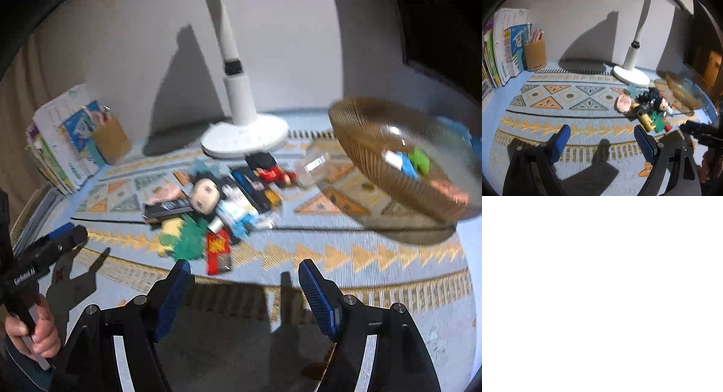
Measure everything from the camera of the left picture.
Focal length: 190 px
How far is the white lamp at (241, 132) from the amber ribbed bowl at (376, 168)? 0.235 m.
Depth estimate for the spot at pixel (280, 189), please. 0.214 m.
Next, the distance between the spot at pixel (230, 291) and the spot at pixel (340, 93). 0.405 m.
